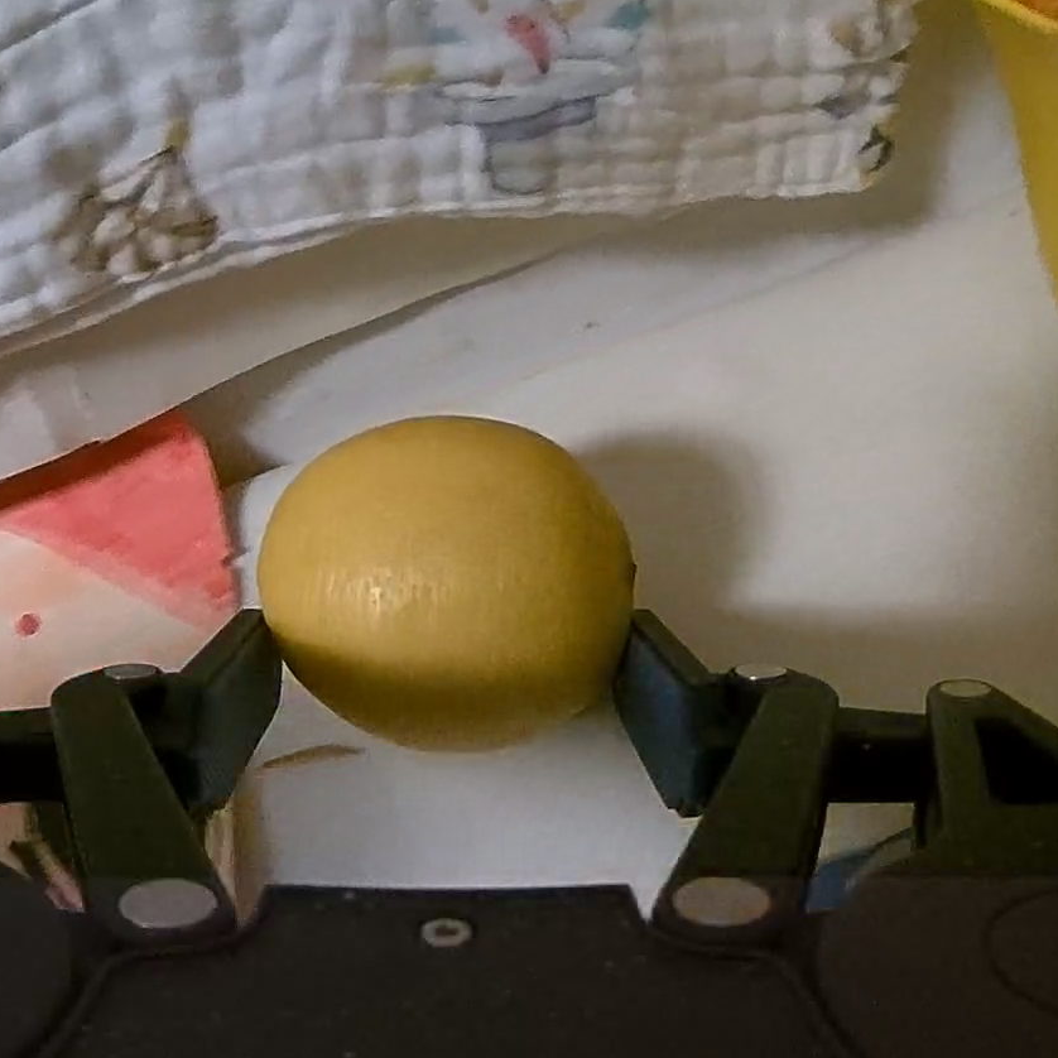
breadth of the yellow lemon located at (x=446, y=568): 0.052 m
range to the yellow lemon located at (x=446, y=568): 0.119 m
